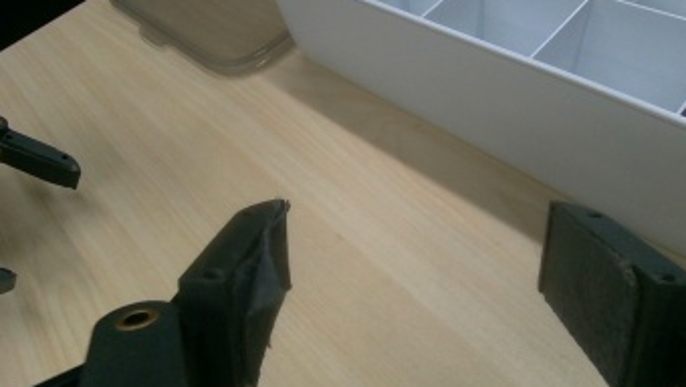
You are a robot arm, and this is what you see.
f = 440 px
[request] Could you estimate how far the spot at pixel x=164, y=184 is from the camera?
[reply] Roughly 27.9 cm.
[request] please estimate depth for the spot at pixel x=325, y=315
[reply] Maybe 20.5 cm.
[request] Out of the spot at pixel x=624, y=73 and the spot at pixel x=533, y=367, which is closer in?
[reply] Going with the spot at pixel x=533, y=367.
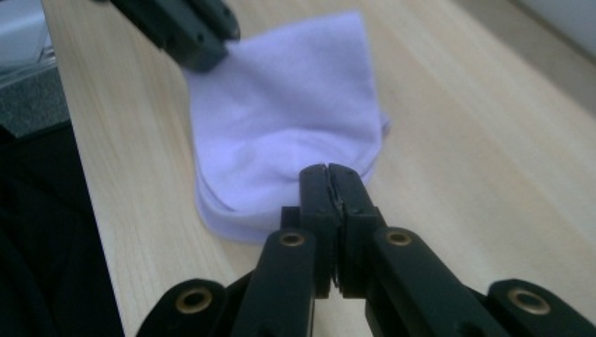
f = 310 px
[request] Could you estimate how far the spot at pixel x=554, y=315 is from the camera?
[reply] Roughly 5.0 cm.
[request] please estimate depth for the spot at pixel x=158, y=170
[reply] Maybe 15.2 cm.
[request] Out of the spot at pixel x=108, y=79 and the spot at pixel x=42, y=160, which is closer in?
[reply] Going with the spot at pixel x=108, y=79.
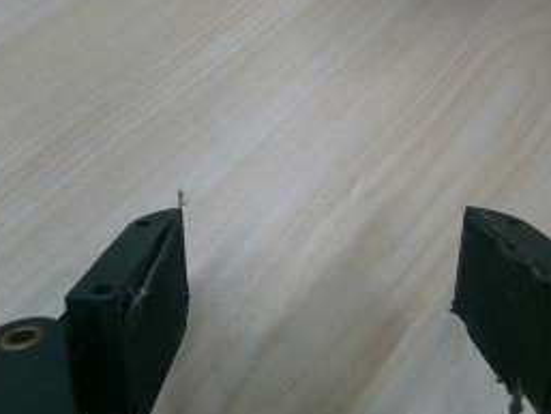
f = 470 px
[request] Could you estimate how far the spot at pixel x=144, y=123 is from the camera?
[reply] Roughly 13.6 cm.
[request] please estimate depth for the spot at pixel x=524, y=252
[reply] Maybe 7.6 cm.
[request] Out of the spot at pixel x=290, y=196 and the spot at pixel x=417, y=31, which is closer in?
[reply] Going with the spot at pixel x=290, y=196.
